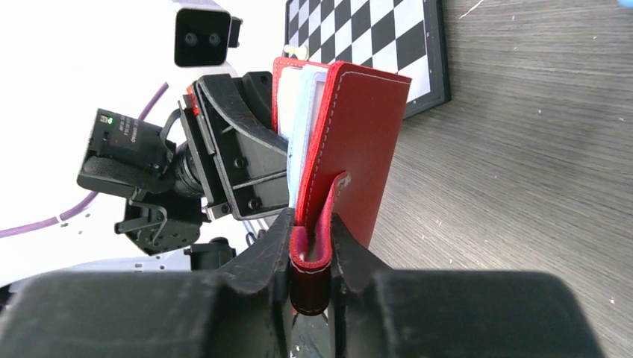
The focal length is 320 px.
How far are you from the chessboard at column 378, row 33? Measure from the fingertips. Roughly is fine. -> 27 cm
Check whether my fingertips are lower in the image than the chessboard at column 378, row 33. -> yes
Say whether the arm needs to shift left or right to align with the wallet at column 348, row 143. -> right
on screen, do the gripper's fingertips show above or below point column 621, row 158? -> below
